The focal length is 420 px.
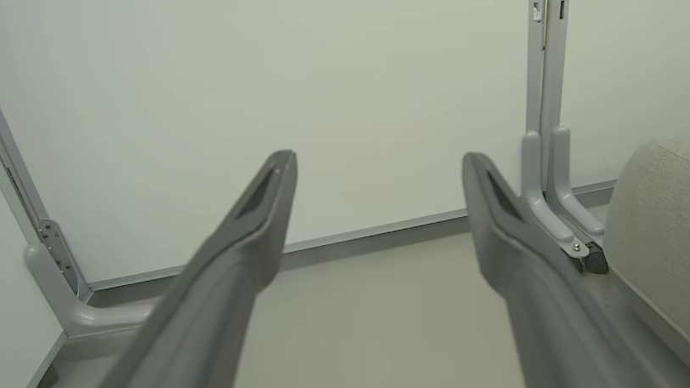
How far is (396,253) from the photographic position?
93.2 cm

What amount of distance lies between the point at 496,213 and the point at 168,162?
77.2cm

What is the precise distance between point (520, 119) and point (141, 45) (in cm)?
71.4

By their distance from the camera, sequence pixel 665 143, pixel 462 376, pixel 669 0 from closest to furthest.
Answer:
1. pixel 665 143
2. pixel 462 376
3. pixel 669 0

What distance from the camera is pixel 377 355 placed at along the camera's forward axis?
721 mm

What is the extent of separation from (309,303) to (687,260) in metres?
0.617

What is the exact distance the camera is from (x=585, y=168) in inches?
35.21

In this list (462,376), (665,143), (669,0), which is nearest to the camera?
(665,143)

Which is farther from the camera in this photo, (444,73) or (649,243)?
(444,73)

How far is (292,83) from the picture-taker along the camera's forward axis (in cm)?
73.2

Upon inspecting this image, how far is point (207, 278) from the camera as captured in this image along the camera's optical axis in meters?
0.073

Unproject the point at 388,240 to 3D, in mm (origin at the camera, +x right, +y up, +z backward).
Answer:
(102, -105, -977)

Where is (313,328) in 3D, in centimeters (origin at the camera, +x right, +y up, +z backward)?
(-5.5, -24.2, -79.2)

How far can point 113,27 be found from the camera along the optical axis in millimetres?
651

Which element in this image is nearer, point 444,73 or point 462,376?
point 462,376

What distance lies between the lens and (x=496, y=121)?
2.688 ft

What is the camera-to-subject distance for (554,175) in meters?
0.870

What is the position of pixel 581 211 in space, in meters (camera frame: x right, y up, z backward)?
(0.488, -0.037, -0.842)

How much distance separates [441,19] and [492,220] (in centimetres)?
71.7

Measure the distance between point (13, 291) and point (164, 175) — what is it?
0.278 meters

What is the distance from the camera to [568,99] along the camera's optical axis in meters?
0.813

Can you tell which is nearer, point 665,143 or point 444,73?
point 665,143

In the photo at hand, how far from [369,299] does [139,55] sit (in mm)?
598
